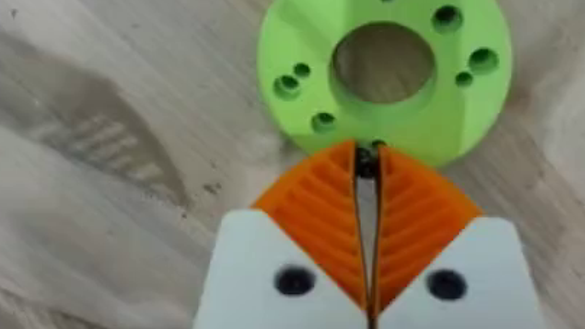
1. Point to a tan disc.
There isn't a tan disc in this view.
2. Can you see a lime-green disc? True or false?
true
